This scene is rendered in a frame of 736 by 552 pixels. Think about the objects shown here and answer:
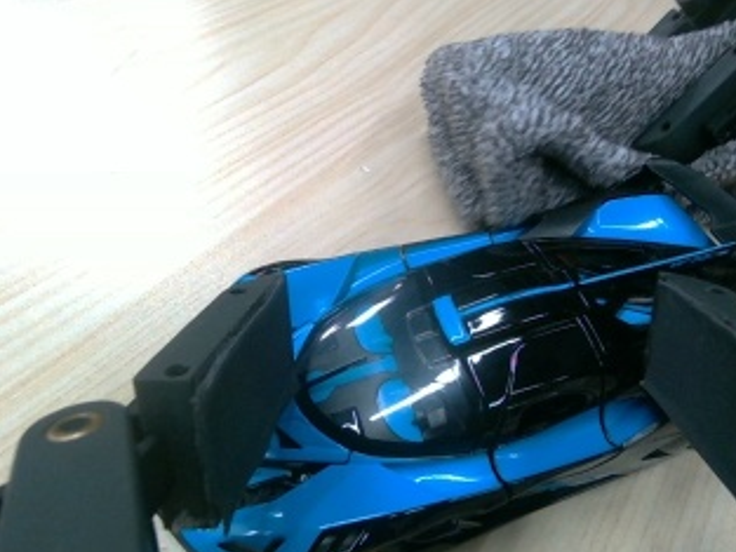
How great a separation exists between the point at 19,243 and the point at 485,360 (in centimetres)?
14.6

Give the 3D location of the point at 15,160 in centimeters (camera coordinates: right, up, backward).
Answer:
(-12.1, 4.0, -18.9)

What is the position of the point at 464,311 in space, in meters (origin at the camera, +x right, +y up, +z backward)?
(0.020, -0.007, -0.104)

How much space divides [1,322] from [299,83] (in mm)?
141

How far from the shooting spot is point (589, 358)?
0.326 ft

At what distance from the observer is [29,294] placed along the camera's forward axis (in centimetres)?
15.2

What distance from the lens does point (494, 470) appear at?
0.094 m

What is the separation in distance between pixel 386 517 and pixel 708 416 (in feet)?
0.179

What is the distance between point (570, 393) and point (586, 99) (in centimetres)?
8.6

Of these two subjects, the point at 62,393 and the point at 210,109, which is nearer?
the point at 62,393

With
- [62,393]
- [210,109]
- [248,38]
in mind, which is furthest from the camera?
[248,38]

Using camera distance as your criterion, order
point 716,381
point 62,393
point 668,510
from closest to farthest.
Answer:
point 716,381
point 668,510
point 62,393

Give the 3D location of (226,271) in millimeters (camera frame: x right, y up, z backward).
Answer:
(-41, 1, -157)

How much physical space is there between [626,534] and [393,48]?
0.221 metres

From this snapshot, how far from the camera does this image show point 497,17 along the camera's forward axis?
268mm

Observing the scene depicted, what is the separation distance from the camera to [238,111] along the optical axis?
210 millimetres

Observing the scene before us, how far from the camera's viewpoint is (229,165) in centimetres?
18.8

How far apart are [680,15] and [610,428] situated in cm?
14.5

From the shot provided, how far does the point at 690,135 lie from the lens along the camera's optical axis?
0.140 metres

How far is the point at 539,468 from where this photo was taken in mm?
94

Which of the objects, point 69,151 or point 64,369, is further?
point 69,151

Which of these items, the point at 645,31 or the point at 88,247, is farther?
the point at 645,31

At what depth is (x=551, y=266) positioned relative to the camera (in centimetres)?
11.2
